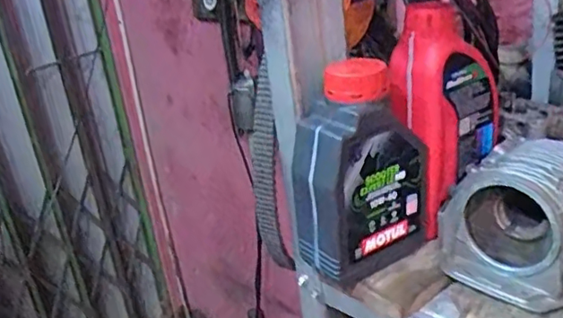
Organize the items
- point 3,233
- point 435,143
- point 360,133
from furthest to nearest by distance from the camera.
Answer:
1. point 3,233
2. point 435,143
3. point 360,133

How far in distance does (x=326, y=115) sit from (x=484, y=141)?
0.187m

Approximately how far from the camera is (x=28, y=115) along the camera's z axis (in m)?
1.549

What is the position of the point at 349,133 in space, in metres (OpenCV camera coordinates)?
(0.055, -0.021, 0.483)

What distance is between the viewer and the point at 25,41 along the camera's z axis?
4.889 ft

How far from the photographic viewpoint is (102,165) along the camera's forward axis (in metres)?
1.791

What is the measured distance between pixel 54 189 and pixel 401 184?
1.378 m

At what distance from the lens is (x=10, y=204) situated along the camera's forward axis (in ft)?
5.378

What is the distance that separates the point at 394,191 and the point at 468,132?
10.4cm

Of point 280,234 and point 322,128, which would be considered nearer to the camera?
point 322,128

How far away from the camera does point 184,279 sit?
2090 millimetres

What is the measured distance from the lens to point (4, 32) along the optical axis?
1.425 meters

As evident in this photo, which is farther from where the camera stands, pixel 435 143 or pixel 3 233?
pixel 3 233

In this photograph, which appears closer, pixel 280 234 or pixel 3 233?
pixel 280 234

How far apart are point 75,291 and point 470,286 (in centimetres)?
166.5

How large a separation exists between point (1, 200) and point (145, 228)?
0.524 metres

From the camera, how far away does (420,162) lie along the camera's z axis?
21.23 inches

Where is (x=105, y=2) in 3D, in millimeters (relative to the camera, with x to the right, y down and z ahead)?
(-471, -418, 1598)

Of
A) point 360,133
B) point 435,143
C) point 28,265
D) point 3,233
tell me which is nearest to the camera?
point 360,133

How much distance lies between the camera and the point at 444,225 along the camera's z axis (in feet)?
1.784

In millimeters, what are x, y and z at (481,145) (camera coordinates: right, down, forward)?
(199, -14, 592)

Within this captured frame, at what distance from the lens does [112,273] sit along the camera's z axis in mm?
2002

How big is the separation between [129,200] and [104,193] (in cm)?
8.4
